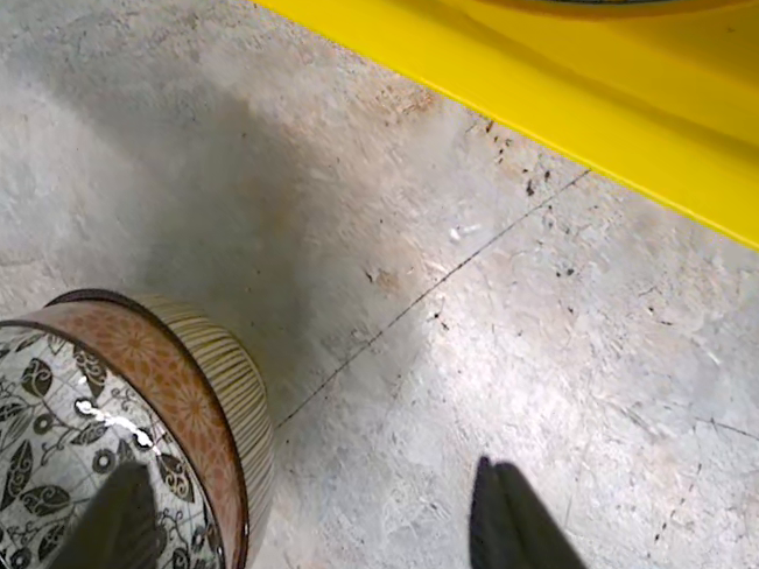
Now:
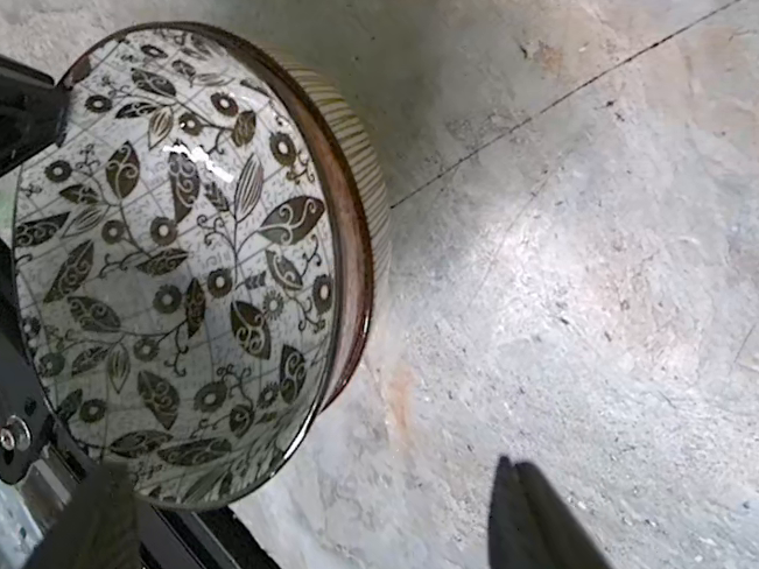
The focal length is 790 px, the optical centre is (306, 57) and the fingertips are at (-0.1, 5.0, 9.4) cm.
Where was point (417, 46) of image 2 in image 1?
[292, 276]
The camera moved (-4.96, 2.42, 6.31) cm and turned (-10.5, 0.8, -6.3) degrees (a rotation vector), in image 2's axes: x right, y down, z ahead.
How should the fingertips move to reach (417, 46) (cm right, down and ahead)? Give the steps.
Match in image 1: (292, 276)
Lens distortion: small
Corrected for the turn = (292, 276) rotated by (10.5, -0.8, 6.3) degrees = (266, 123)
Disparity in x = 266 - 417 = -151 px
Pixels from centre = 266 - 306 = -40 px
Depth = (focal length * move right - pixels from centre * move ahead) / disparity = (790 * (-4.96) - (-40) * 6.31) / (-151) = (-3918.4 - (-252.4)) / (-151) = -3666 / (-151) = 24.3 cm
Right of the camera = (x - centre x) * depth / focal length = (417 - 306) * 24.3 / 790 = 3.4 cm
Down from the camera = (y - centre y) * depth / focal length = (46 - 57) * 24.3 / 790 = -0.3 cm
From the fingertips = (right, down, depth) - fingertips = (3.4, -0.3, 24.3) - (-0.1, 5.0, 9.4) = (3.5, -5.3, 14.9) cm
Between the fingers? no
